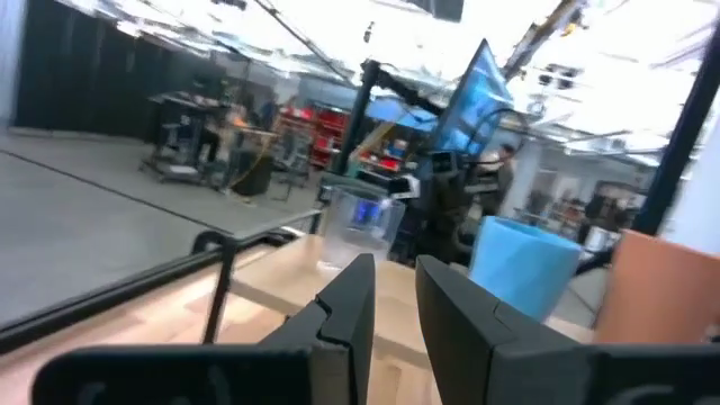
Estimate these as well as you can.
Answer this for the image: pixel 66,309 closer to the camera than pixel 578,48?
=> Yes.
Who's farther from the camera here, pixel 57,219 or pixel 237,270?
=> pixel 57,219
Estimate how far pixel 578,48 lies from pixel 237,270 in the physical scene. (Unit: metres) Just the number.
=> 4.68
